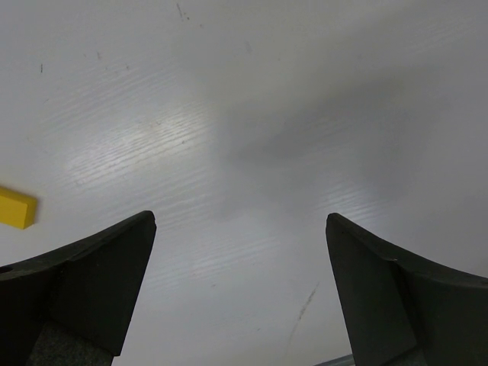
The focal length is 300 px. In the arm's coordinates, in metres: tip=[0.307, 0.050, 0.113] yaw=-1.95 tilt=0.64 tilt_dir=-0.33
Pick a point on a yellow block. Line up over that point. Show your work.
Yellow block: pixel (17, 206)
Going straight down, the gripper lands at: (249, 176)
Offset right in the picture ≈ -0.191 m
Offset up in the picture ≈ -0.023 m
Picture right, in the arm's axes = (cos(yaw), sin(yaw)) = (cos(-1.95), sin(-1.95)) = (-0.370, -0.929)
Picture up, in the arm's axes = (-sin(yaw), cos(yaw)) = (0.929, -0.370)
Move = offset right × picture right + offset up × picture up = -0.191 × (-0.370, -0.929) + (-0.023) × (0.929, -0.370) = (0.049, 0.186) m
Target = tip + move = (0.307, 0.050) + (0.049, 0.186) = (0.356, 0.236) m
Distance to move = √(0.049² + 0.186²) = 0.192 m
Already lined up (within 0.02 m)? 0.192 ≥ 0.02, so no
